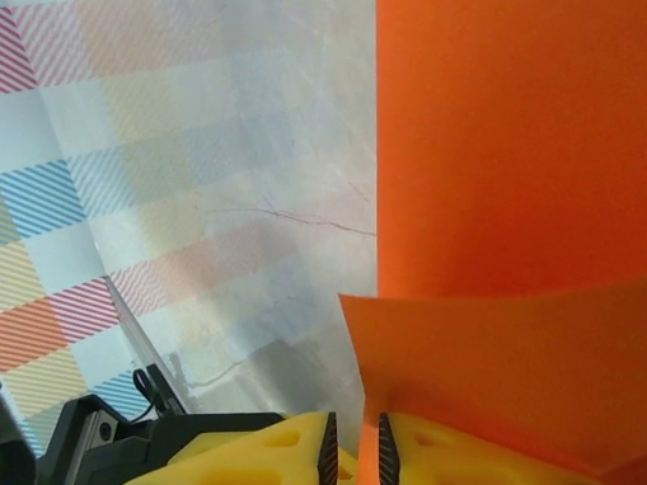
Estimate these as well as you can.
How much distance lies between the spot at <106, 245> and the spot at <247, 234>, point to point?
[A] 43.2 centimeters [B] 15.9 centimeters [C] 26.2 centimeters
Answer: [A] 43.2 centimeters
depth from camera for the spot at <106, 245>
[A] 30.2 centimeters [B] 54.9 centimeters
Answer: [B] 54.9 centimeters
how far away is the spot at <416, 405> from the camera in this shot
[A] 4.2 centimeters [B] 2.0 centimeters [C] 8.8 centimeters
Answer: [C] 8.8 centimeters
